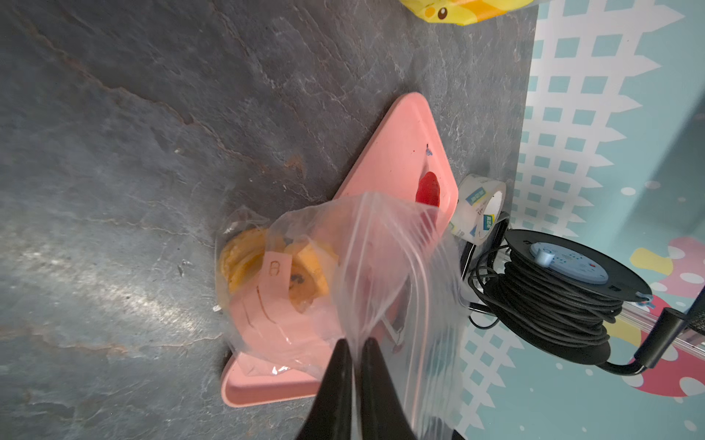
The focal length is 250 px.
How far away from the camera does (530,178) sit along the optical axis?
63.0 centimetres

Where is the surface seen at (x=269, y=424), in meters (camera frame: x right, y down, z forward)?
(-0.092, 0.213, 0.265)

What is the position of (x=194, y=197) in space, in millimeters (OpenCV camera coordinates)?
(-93, -9, 143)

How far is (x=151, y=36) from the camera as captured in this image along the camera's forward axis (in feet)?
0.36

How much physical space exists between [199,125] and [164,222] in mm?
54

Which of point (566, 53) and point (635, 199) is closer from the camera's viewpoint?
point (566, 53)

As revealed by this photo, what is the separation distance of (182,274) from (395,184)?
201mm

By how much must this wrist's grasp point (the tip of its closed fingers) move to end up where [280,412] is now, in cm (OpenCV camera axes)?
(-8.2, 15.5, 17.5)

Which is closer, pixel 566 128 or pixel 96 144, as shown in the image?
pixel 96 144

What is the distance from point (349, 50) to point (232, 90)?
90 millimetres

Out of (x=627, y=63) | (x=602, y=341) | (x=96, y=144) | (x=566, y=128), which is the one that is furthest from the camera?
(x=566, y=128)

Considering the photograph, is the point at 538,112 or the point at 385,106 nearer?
the point at 385,106

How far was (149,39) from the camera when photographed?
0.11 metres

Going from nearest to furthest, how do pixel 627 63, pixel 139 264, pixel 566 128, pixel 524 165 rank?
1. pixel 139 264
2. pixel 627 63
3. pixel 566 128
4. pixel 524 165

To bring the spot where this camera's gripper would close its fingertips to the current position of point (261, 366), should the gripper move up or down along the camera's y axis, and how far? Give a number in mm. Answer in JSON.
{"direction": "down", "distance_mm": 79}

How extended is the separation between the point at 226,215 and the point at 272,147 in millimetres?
51

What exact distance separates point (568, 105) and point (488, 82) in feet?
0.84

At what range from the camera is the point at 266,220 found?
180 mm

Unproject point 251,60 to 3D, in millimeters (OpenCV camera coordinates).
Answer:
(-59, -81, 139)

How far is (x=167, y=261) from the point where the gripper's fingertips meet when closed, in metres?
0.12

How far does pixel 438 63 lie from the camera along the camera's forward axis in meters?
0.25

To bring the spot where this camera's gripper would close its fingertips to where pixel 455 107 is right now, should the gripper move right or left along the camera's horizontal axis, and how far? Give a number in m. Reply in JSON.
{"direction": "right", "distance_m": 0.124}

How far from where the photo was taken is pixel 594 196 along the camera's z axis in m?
0.56

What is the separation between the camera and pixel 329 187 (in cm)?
20.9

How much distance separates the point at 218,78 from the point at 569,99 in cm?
59.1

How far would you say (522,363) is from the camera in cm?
71.7

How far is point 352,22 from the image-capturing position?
173mm
